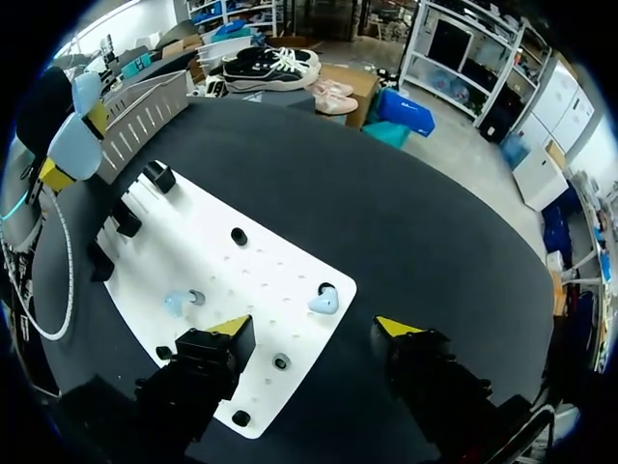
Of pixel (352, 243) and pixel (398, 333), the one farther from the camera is pixel (352, 243).
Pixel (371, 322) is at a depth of 147 mm.
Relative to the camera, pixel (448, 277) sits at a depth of 163 mm.
